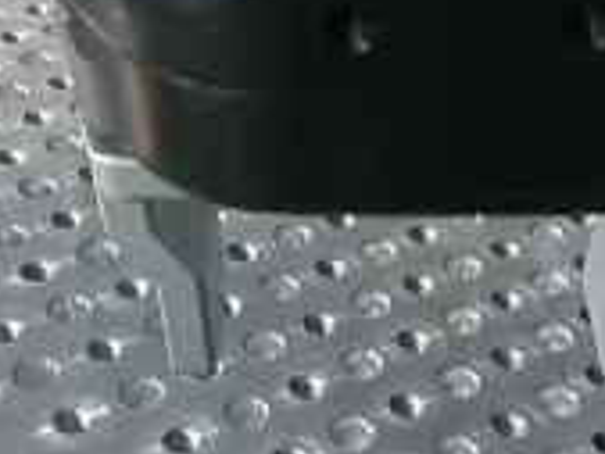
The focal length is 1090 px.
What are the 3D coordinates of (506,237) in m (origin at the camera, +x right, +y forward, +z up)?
(0.049, 0.261, -0.003)

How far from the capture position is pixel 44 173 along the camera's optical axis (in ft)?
0.853

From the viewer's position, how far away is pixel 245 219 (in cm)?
25.4

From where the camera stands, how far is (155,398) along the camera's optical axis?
0.669ft

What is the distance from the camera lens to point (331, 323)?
0.749 ft

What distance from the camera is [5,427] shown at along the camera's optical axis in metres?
0.192

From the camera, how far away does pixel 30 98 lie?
0.287 meters

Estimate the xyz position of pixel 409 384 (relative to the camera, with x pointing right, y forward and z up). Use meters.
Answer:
(0.021, 0.215, -0.031)

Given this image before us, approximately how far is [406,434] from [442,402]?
0.040ft

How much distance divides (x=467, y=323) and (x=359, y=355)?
28 millimetres

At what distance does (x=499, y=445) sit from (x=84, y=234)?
10.2 cm

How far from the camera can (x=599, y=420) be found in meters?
0.213

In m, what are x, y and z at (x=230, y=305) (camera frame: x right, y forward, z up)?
(-0.015, 0.230, -0.017)

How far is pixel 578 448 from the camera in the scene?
20.5 cm

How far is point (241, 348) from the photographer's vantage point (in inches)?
8.56
